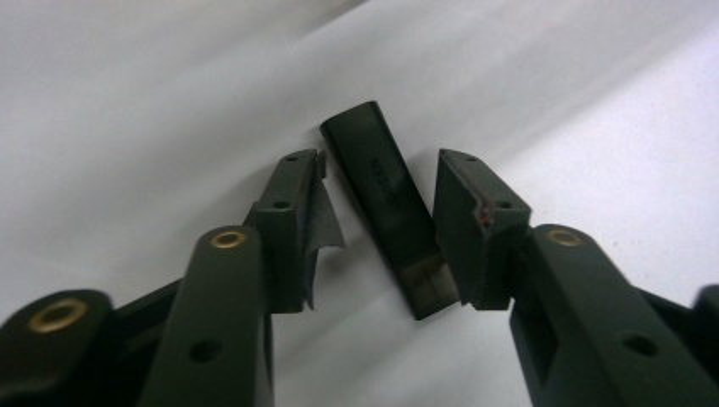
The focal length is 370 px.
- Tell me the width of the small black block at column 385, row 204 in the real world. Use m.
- Best guess: 0.017 m.
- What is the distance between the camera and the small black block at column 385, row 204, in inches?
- That's 4.2 in.
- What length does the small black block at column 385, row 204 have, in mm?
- About 62 mm.
